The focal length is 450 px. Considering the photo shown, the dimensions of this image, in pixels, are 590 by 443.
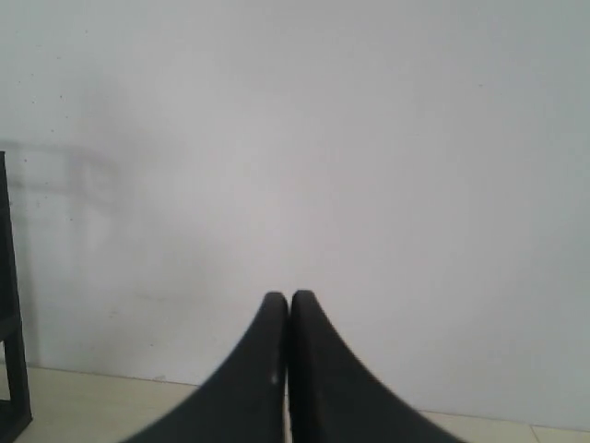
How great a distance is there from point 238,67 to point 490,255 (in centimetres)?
42.2

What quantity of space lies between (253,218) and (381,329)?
0.834 feet

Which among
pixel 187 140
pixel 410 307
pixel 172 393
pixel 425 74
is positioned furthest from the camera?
pixel 172 393

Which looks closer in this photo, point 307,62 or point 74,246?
point 307,62

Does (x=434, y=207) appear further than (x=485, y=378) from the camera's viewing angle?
No

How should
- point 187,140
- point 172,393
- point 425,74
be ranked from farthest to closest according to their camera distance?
point 172,393
point 187,140
point 425,74

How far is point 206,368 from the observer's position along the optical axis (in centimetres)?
73.0

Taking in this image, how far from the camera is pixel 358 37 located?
55.0 cm

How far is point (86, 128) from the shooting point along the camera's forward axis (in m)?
0.612

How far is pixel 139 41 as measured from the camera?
1.872 ft

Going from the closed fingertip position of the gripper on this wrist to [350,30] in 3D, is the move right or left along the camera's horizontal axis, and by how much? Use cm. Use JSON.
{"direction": "right", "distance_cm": 6.9}

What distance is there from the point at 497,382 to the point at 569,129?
0.387m

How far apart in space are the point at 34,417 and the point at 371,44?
69.3 centimetres

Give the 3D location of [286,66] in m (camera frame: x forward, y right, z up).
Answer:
(0.567, -0.009, 0.170)

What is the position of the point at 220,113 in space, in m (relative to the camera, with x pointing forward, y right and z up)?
(0.592, -0.095, 0.116)

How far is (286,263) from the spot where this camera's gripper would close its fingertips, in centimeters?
54.1

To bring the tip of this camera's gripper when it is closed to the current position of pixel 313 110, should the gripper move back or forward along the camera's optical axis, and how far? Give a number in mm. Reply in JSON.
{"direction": "forward", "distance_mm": 462}

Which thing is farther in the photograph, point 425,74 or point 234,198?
point 234,198

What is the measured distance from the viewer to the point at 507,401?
2.320ft

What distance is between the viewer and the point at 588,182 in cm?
58.8

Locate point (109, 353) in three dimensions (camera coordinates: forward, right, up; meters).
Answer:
(0.733, -0.295, -0.241)

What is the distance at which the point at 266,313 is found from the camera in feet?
0.331

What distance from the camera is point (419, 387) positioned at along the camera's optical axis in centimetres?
71.2

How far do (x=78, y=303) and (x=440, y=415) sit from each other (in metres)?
0.590

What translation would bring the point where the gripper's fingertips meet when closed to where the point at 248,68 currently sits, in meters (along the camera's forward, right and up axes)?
(0.451, -0.056, 0.201)

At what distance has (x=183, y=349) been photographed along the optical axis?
0.721 m

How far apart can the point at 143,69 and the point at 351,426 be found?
0.591 m
